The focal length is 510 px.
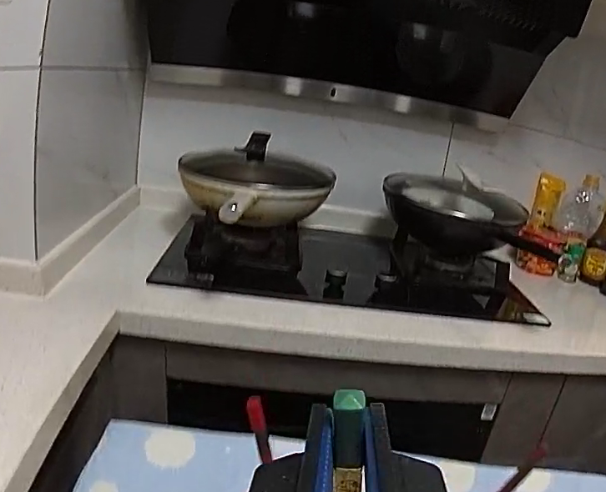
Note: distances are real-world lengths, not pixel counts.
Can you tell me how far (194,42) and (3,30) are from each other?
0.52m

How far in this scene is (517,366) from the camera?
807 mm

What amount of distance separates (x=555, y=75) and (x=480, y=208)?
567 millimetres

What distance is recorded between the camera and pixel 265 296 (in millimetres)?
873

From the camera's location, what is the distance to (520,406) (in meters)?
0.85

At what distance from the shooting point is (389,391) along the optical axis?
0.83 metres

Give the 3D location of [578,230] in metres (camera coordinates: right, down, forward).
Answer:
(0.746, -0.053, 1.260)

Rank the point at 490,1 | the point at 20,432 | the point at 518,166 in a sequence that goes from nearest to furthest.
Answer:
1. the point at 20,432
2. the point at 490,1
3. the point at 518,166

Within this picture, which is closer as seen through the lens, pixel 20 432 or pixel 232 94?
pixel 20 432

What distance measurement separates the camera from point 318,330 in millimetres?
786

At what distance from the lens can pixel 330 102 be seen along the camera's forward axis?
48.97 inches

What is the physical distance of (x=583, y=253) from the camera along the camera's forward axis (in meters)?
1.19

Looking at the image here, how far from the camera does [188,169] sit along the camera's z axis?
968 mm

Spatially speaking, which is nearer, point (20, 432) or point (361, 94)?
point (20, 432)

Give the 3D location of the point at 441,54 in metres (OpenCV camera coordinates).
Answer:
(0.305, -0.438, 1.076)

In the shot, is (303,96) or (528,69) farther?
(303,96)

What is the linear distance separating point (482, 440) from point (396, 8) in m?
0.89

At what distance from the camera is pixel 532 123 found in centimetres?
126.5

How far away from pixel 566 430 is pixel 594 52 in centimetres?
102.1

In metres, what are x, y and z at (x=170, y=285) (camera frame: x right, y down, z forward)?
(-0.228, 0.065, 0.861)

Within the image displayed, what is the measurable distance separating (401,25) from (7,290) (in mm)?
929

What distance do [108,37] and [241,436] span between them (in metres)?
0.77

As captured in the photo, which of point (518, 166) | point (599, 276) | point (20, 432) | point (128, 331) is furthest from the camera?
point (518, 166)
